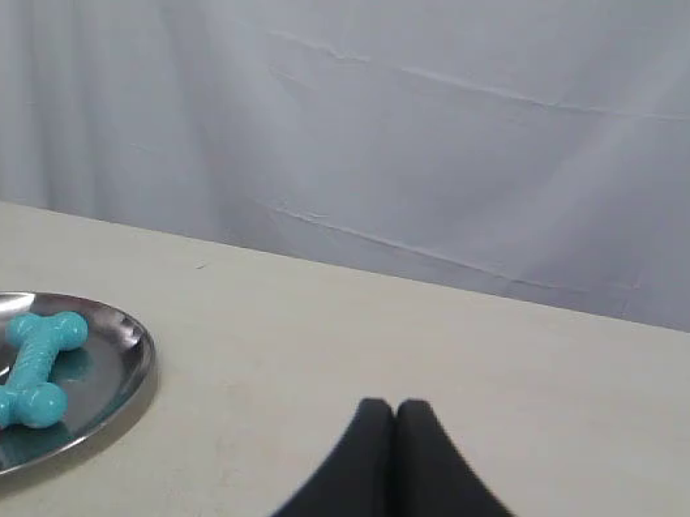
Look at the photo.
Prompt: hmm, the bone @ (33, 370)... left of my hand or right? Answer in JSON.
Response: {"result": "left"}

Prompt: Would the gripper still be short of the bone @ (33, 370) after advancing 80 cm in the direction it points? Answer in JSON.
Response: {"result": false}

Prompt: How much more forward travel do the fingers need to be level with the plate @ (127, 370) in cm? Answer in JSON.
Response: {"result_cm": 35.1}

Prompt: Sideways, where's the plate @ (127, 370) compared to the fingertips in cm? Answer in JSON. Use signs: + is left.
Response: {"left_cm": 19.4}

